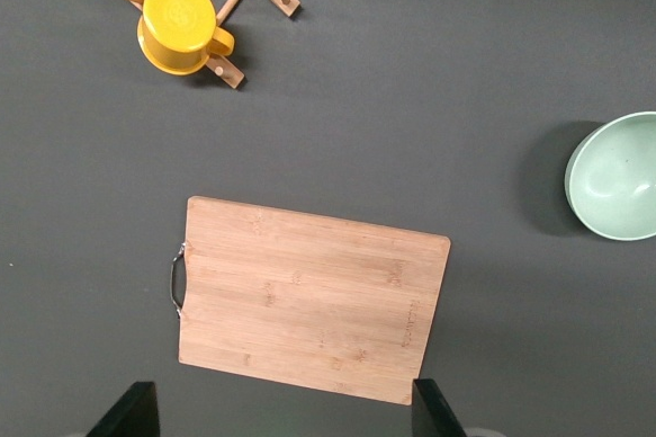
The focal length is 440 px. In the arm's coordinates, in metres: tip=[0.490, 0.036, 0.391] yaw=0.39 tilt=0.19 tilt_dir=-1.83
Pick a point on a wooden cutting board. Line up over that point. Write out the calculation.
Wooden cutting board: pixel (302, 300)
Spot straight below the gripper: (340, 219)
Offset right in the image ~ -0.051 m
Offset up in the image ~ -0.106 m
Image right, in the arm's axes = (cos(yaw), sin(yaw)) = (cos(0.39), sin(0.39)) = (0.925, 0.380)
Image up, in the arm's axes = (-sin(yaw), cos(yaw)) = (-0.380, 0.925)
Move = offset right * image right + offset up * image up = -0.051 * (0.925, 0.380) + (-0.106) * (-0.380, 0.925) = (-0.007, -0.117) m
New position = tip + move = (0.490, 0.036) + (-0.007, -0.117) = (0.483, -0.081) m
Length of the move = sqrt((-0.007)**2 + (-0.117)**2) = 0.117 m
Lined up to begin with (within 0.02 m)? 0.117 >= 0.02, so no
